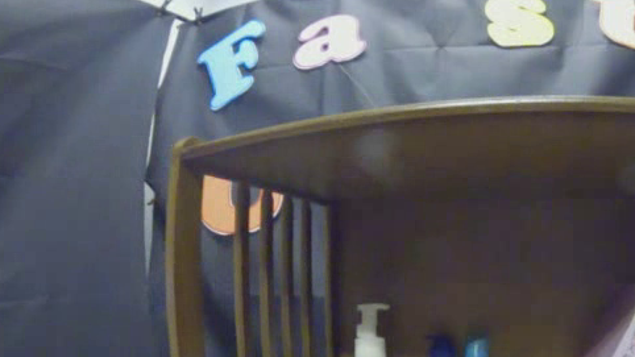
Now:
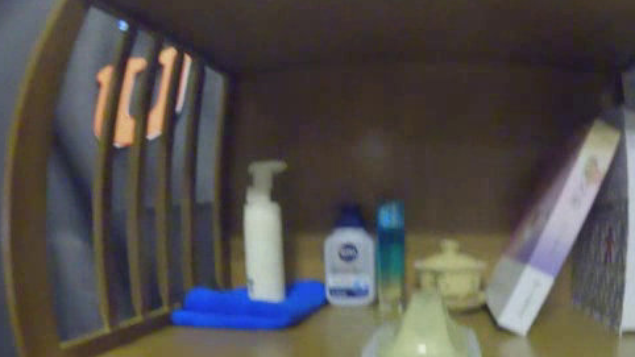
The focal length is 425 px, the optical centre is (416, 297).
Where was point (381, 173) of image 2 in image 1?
[469, 297]
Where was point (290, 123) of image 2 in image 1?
[388, 252]
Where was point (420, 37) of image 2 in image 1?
[502, 185]
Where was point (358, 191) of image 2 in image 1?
[450, 320]
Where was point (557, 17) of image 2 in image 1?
[624, 172]
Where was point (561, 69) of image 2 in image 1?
[629, 199]
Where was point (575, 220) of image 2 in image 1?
out of view
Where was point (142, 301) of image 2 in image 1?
out of view
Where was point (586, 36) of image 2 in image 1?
out of view
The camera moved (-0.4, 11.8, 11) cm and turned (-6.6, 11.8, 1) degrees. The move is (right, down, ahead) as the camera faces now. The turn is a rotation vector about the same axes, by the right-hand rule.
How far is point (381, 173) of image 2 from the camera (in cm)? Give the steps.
In image 1: (469, 297)
Lens distortion: too large to triangulate
Depth ≈ 51.7 cm
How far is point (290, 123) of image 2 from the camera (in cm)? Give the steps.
In image 1: (388, 252)
Lens distortion: too large to triangulate
Depth ≈ 51.1 cm
